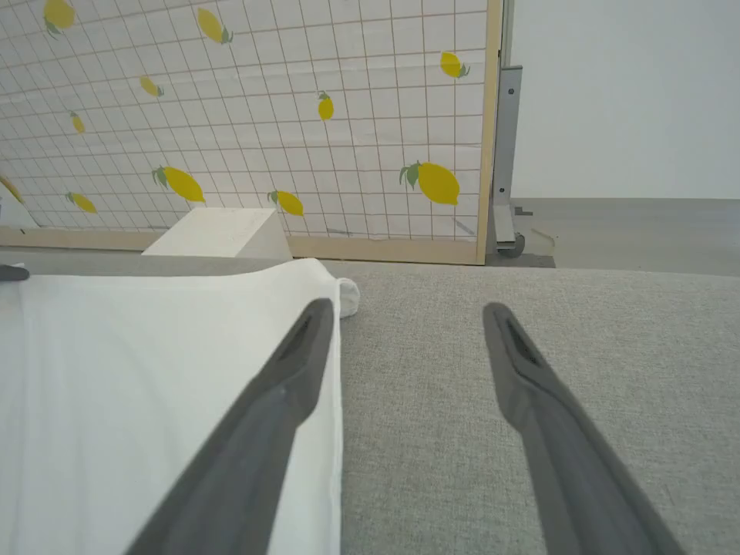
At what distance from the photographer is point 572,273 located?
0.285m

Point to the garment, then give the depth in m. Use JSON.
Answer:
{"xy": [93, 385], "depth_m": 0.234}

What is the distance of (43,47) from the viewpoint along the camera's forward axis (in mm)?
762

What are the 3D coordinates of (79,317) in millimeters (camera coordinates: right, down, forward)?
(-210, 29, 280)

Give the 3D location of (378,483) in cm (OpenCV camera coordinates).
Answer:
(0.4, 9.3, 16.9)

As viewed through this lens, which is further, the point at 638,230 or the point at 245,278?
the point at 638,230

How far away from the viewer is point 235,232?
828 mm

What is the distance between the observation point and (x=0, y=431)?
0.705 ft

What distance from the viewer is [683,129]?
711 mm

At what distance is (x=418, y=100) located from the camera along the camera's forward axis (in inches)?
25.70

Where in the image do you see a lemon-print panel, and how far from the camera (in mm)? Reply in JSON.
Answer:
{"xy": [248, 116], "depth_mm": 754}

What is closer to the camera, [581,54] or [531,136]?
[581,54]

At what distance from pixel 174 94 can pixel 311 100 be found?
29.1 cm

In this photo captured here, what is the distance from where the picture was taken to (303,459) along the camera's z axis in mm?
180

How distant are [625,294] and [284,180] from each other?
2.354ft

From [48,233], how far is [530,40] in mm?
1380

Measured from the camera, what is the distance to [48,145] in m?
0.930

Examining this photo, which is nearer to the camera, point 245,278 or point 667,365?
point 667,365

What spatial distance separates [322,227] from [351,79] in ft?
1.087
